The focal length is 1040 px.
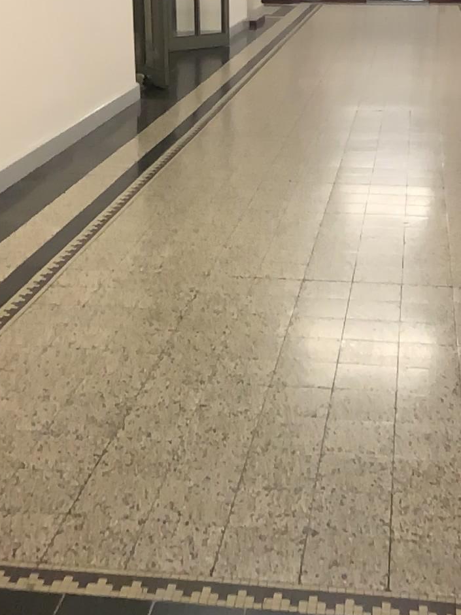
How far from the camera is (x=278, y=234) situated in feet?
15.5

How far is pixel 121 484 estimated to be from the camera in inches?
109

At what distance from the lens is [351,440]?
297 centimetres

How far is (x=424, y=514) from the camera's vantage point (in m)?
2.61

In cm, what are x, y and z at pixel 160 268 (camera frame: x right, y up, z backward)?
(-29, 16, -432)

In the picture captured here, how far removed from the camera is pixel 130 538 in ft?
8.32

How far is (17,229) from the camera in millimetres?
4863

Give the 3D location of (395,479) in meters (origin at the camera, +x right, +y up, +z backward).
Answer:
(0.44, -0.46, -2.76)

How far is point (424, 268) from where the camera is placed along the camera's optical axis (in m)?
4.27

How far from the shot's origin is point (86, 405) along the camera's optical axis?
3.19m

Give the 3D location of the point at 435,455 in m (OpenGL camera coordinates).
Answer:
(0.57, -0.41, -2.88)

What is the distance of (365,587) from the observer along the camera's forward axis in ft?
7.69
